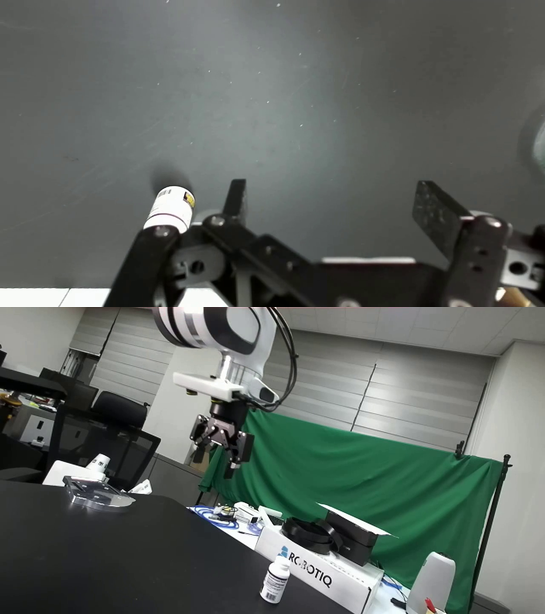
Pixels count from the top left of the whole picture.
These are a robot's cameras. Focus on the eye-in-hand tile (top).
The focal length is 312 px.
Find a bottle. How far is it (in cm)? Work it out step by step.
Position in the image: (171, 206)
Edge pixels: (153, 206), (192, 214)
Apparent span = √((192 − 153)² + (214 − 206)²) = 40 px
Actual span ≈ 5.4 cm
Depth = focal length × actual span ÷ apparent span = 312 × 5.4 ÷ 40 = 42.1 cm
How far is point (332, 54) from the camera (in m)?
0.379
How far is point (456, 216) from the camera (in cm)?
12.6
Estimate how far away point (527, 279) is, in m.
0.113
